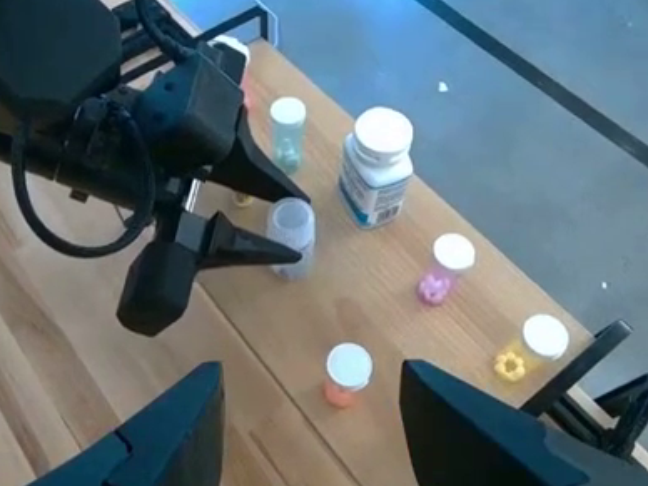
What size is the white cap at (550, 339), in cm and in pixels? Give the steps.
True size ≈ 2.7 cm
Opposite edges: (525, 322), (565, 349)
Apparent size = √((565 - 525)² + (349 - 322)²) = 48 px
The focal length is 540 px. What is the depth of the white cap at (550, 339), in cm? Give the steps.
Distance from the camera = focal length · true size / apparent size = 540 · 2.7 / 48 = 30.4 cm
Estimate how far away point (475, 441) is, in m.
0.075
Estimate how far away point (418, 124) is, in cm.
177.3
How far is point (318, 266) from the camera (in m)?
0.415
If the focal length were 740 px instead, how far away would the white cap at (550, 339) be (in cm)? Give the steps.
Distance from the camera = focal length · true size / apparent size = 740 · 2.7 / 48 = 41.6 cm
